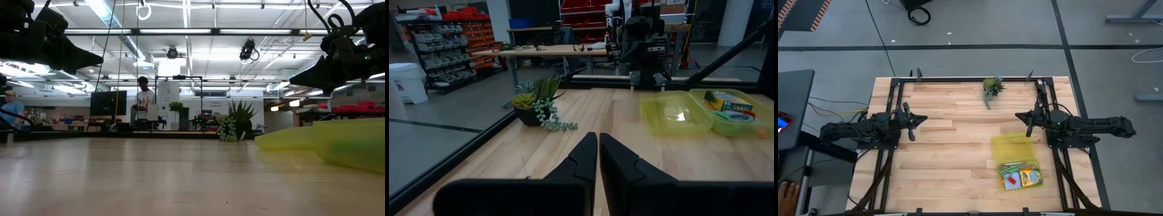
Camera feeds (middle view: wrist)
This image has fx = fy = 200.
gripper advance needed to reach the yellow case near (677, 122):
35.1 cm
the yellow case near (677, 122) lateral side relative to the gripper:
right
